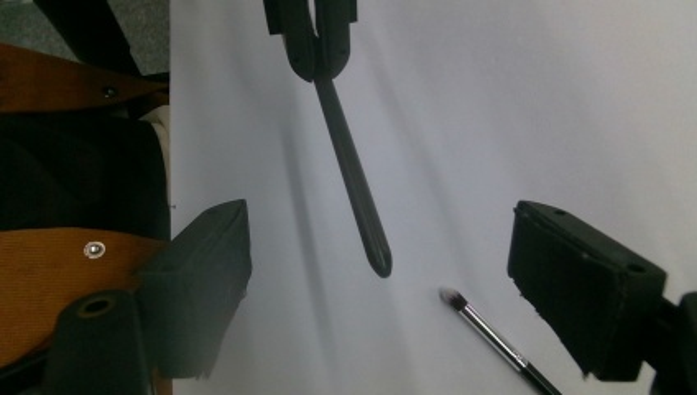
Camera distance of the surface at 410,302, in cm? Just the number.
19.5
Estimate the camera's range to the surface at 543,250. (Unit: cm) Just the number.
8.5
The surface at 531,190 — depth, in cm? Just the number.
21.6
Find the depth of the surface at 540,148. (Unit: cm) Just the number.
22.4
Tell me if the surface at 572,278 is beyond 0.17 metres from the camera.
Nope
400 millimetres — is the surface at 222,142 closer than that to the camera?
Yep
